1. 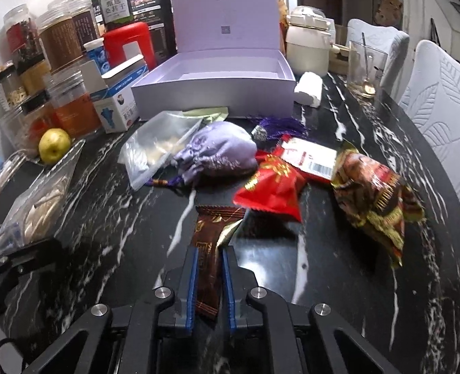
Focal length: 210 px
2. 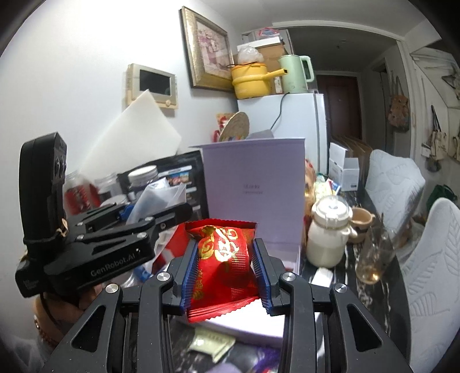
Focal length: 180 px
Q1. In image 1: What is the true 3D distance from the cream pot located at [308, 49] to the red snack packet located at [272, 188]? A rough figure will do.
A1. 361 millimeters.

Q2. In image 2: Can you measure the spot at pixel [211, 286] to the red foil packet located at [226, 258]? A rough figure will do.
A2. 17 millimeters.

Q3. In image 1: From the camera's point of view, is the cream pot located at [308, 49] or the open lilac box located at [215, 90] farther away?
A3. The cream pot.

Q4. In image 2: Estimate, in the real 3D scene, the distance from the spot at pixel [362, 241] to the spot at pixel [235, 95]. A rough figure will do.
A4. 1151 millimeters.

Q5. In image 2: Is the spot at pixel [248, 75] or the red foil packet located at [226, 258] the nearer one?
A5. The red foil packet located at [226, 258].

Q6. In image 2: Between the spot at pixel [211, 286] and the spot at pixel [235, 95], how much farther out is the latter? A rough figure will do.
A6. 1023 millimeters.

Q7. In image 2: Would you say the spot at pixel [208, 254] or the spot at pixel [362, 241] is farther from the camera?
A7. The spot at pixel [362, 241].

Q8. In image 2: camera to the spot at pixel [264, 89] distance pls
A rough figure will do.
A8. 861 millimeters.

